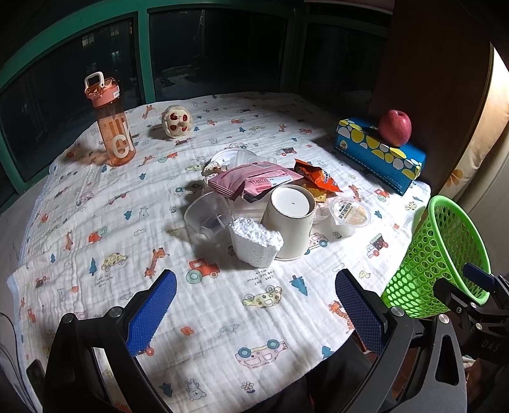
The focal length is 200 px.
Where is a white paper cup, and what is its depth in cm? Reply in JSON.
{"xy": [289, 214], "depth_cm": 20.6}
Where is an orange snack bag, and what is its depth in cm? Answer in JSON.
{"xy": [315, 174], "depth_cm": 30.7}
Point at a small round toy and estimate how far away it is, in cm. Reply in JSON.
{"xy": [175, 119], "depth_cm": 41.5}
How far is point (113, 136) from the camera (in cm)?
32.7
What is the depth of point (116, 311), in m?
0.062
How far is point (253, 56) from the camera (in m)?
0.597
